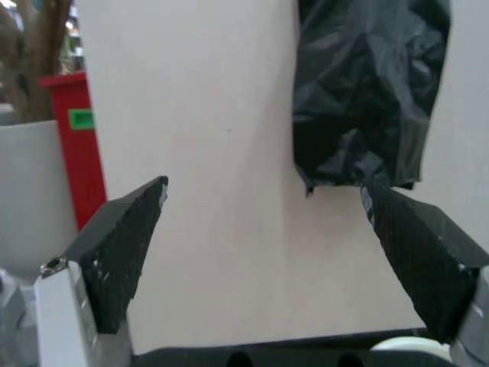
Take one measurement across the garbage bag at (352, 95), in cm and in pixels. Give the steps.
Real span ≈ 26.1 cm
Edges: (293, 95), (435, 95)
Span in the image = 435 − 293 = 142 px
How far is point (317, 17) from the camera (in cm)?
42.9
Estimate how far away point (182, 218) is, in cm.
57.2
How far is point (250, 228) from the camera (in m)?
0.59
